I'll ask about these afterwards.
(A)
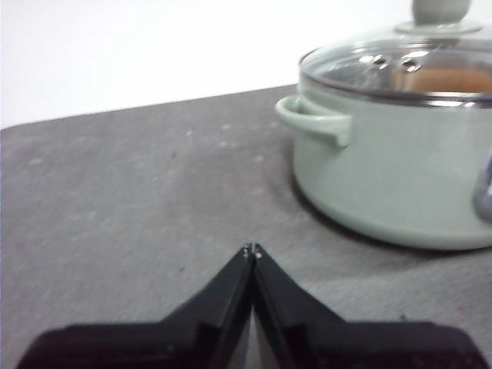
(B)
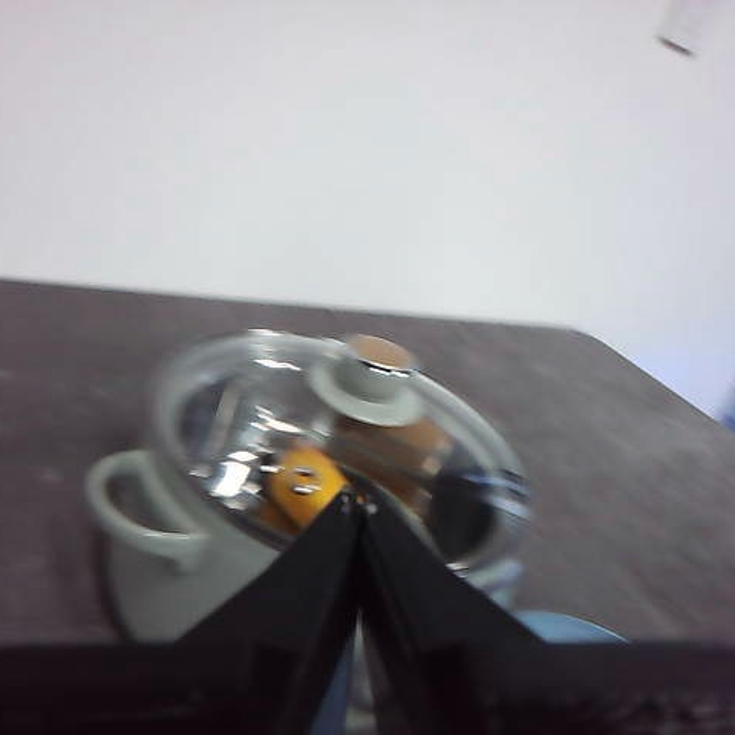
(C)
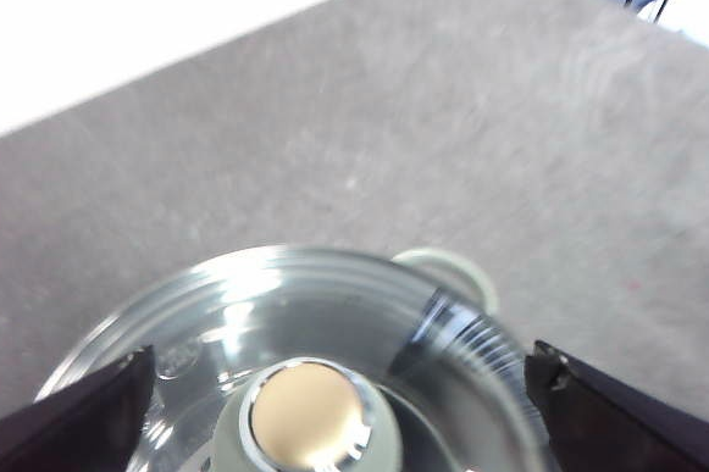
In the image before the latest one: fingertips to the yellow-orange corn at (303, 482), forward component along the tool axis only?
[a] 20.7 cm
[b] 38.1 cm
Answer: a
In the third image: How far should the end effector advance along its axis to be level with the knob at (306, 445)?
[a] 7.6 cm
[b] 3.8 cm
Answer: b
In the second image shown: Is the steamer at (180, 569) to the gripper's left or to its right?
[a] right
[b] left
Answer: b
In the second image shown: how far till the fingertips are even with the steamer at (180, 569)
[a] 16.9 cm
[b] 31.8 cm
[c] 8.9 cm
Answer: a
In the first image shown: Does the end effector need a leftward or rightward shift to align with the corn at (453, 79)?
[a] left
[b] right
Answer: b
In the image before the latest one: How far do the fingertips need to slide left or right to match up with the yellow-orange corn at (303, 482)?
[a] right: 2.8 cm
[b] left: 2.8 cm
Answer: b
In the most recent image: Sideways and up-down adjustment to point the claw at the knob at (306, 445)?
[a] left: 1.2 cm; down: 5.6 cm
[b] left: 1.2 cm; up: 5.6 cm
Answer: a
